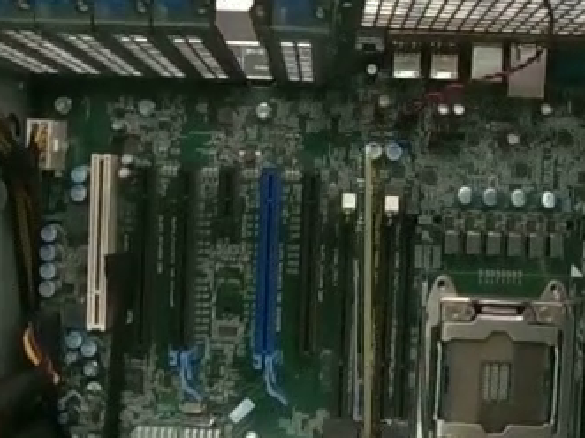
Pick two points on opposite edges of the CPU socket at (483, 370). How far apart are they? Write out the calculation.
Real size ≈ 7.5 cm
Edge pixels: (424, 368), (572, 375)
Size in the image = √((572 - 424)² + (375 - 368)²) = 148 px
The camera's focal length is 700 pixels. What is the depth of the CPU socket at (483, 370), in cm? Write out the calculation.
Depth = focal length × real size / size in the image = 700 × 7.5 / 148 = 35.5 cm
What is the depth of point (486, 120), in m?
0.348
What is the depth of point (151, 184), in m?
0.345
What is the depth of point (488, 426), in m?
0.348
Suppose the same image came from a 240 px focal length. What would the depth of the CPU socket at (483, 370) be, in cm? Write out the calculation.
Depth = focal length × real size / size in the image = 240 × 7.5 / 148 = 12.2 cm
